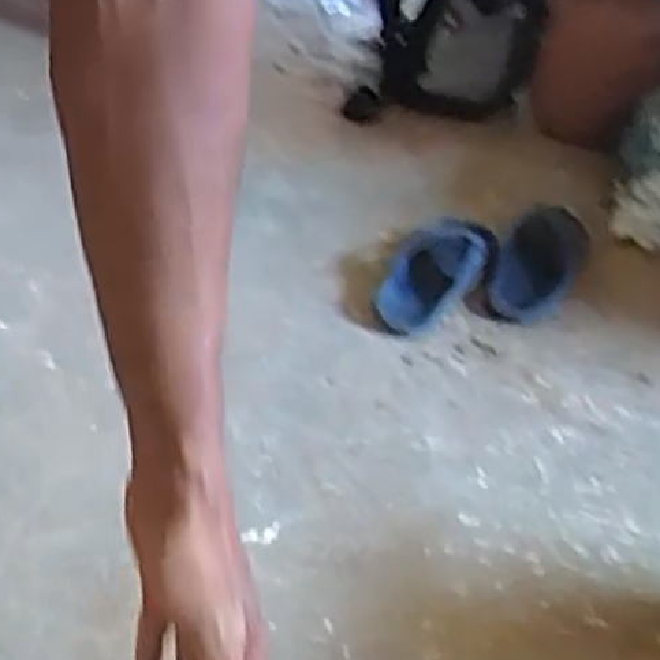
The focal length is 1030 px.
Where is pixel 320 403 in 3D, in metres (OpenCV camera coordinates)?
(-0.012, 0.083, 1.160)

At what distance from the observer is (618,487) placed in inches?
41.47

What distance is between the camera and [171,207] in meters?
0.434

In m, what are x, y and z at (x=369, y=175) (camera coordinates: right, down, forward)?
(0.056, -0.228, 1.539)

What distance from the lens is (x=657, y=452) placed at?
117.1 cm

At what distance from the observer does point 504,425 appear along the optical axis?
3.787 feet

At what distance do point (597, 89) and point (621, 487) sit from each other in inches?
32.46

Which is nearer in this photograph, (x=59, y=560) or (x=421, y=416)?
(x=59, y=560)

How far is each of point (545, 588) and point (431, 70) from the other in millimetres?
967

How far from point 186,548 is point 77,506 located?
0.544 meters

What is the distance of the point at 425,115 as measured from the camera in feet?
5.362

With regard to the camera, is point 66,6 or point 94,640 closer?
point 66,6

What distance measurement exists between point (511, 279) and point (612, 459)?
0.326m

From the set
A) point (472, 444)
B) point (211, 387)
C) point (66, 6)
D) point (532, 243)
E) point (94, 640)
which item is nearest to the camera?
point (66, 6)

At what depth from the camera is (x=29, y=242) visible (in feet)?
4.141

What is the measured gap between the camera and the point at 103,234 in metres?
0.450

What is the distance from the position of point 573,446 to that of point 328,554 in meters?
0.306

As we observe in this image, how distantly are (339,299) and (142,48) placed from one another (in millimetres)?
891

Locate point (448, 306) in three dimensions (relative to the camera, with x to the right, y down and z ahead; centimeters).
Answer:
(14.0, -2.7, 125.3)

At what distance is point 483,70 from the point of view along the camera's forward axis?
1.731 meters

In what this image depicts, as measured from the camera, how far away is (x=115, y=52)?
409mm

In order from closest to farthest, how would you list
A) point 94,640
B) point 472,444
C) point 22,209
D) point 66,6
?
point 66,6, point 94,640, point 472,444, point 22,209
